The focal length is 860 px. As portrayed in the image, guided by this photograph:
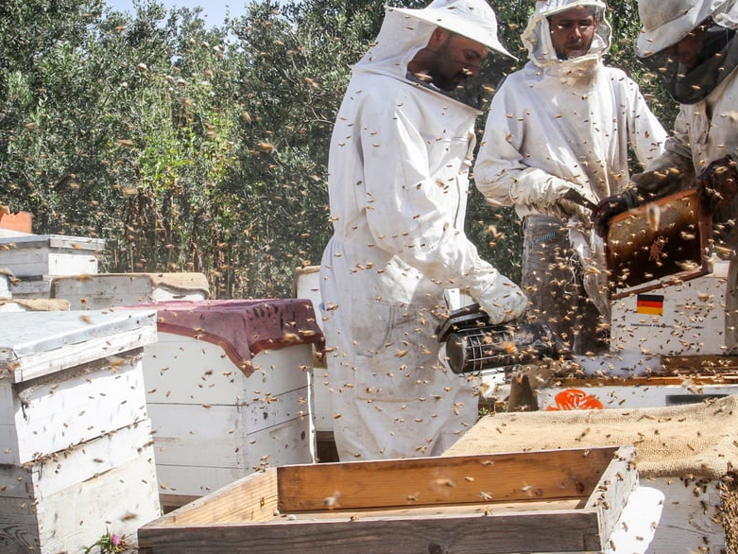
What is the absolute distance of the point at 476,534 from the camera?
1.45 metres

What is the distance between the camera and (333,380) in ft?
11.9

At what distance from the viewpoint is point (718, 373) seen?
2.98m

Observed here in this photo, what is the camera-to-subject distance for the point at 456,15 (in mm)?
3363

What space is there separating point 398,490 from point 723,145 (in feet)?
6.80

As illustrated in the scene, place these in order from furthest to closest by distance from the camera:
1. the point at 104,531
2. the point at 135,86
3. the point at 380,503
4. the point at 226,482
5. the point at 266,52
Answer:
the point at 135,86, the point at 266,52, the point at 226,482, the point at 104,531, the point at 380,503

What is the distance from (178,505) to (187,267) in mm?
9280

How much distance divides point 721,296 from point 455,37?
1.73 metres

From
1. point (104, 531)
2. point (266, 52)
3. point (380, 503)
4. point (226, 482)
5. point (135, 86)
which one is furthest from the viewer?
point (135, 86)

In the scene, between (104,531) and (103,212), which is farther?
(103,212)

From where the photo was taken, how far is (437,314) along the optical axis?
11.6 feet

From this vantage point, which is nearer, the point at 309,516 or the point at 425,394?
the point at 309,516

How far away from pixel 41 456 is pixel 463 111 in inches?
79.9

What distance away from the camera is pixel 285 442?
3.75 metres

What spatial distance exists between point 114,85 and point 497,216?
7621 mm

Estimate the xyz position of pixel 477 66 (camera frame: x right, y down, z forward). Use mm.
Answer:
(450, -869, 3527)

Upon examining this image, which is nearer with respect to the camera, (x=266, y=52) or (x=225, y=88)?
(x=266, y=52)

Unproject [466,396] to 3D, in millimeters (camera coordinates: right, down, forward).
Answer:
(410, 502, 3607)

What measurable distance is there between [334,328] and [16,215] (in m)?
6.21

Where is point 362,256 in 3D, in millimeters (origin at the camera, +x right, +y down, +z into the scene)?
(-27, -84, 3526)

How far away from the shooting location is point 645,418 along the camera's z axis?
2621 mm

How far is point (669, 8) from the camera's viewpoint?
3065 mm

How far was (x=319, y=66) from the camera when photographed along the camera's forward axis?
37.5 feet
